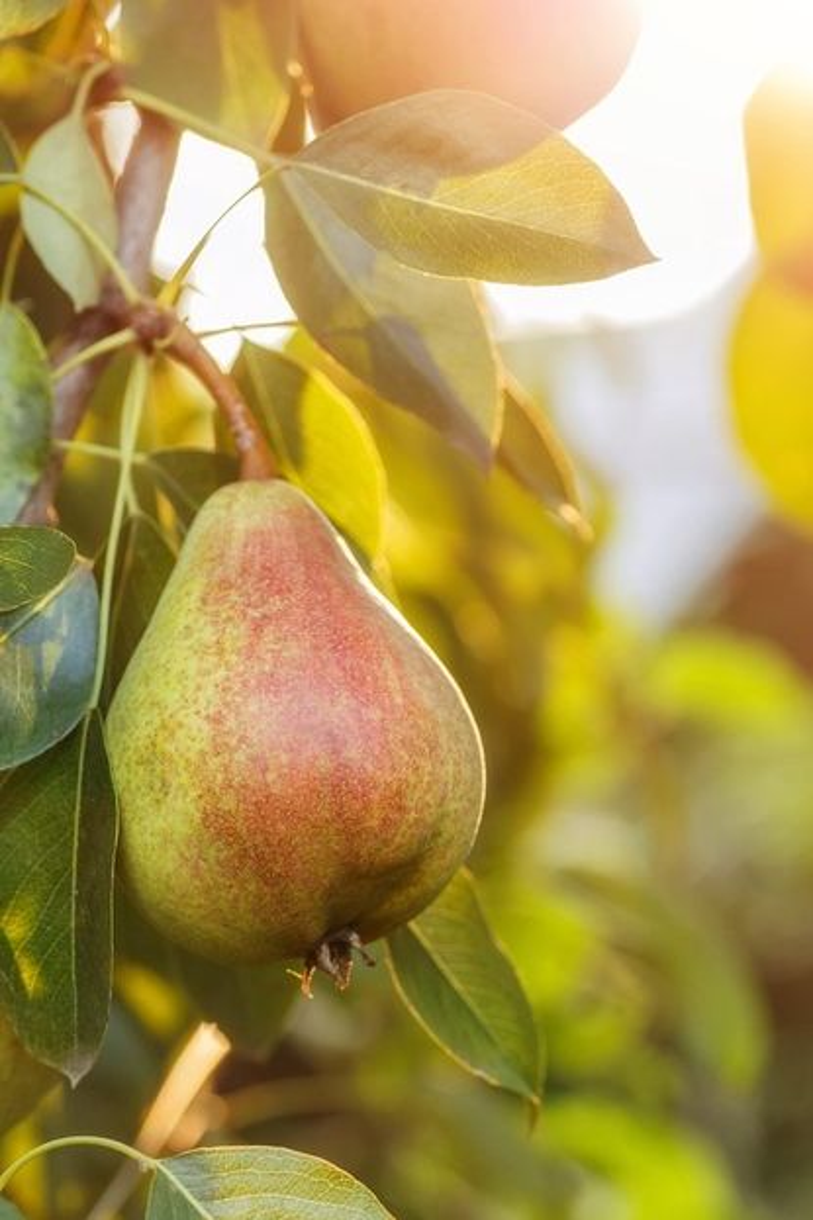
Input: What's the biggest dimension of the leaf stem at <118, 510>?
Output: 2.6 inches
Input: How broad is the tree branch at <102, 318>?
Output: 0.4 inches
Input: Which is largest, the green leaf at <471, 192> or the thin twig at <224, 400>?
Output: the green leaf
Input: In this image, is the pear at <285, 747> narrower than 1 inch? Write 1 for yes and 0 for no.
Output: 0
